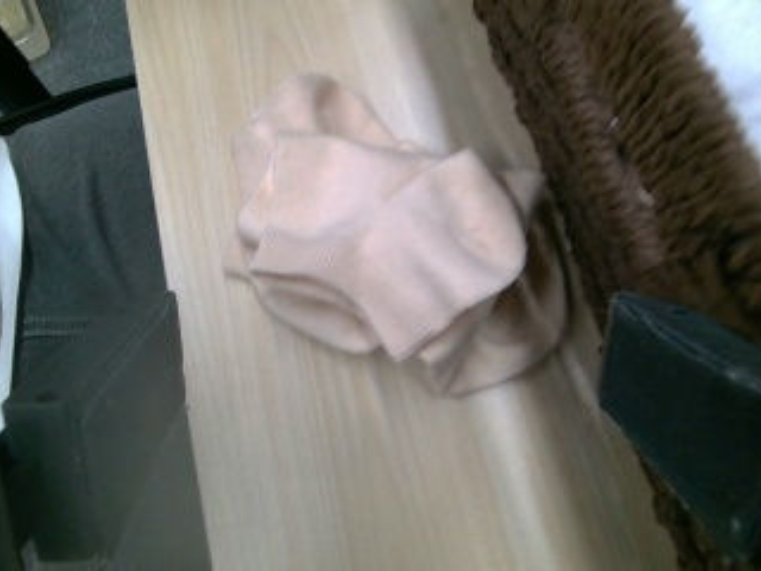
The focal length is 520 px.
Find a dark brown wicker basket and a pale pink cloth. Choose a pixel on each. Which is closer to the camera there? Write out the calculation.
Dark brown wicker basket: pixel (678, 227), depth ≈ 10.1 cm
Pale pink cloth: pixel (376, 251), depth ≈ 17.3 cm
Comparison: 10.1 < 17.3
Answer: dark brown wicker basket
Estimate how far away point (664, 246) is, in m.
0.106
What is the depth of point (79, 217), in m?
0.326
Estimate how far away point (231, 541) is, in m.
0.194
